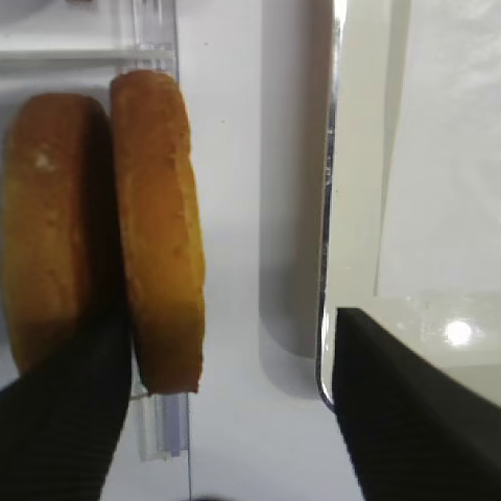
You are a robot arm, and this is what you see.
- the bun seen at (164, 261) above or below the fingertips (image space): Above
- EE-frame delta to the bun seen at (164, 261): Left by 2 cm / up by 2 cm / forward by 0 cm
